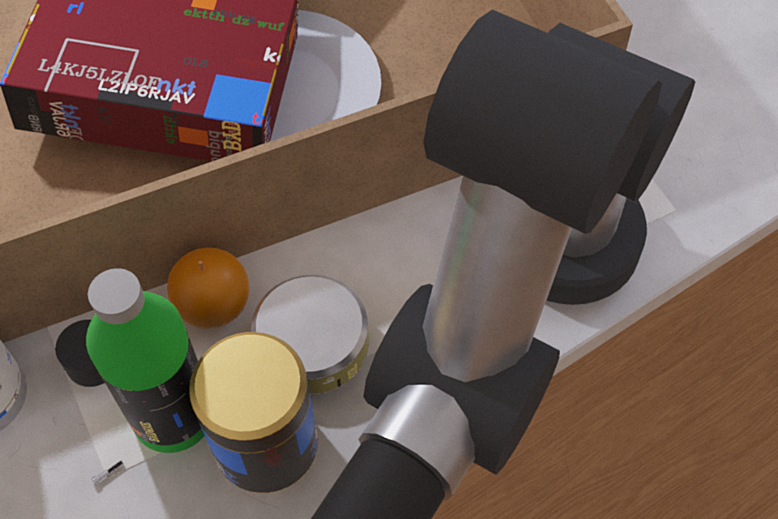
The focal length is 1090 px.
> Next, the distance between the bottle at x=143, y=360 and the can at x=318, y=327. Tell me briefly.
The estimated distance from the can at x=318, y=327 to the bottle at x=143, y=360 is 16.0cm.
> What depth would a depth sensor at the camera report for the can at x=318, y=327? Tell me briefly.
From the lens, the can at x=318, y=327 is about 78.5cm away.
> So how far away from us is the bottle at x=143, y=360 in this picture? Tell me briefly.
The range from the camera to the bottle at x=143, y=360 is 65.9cm.
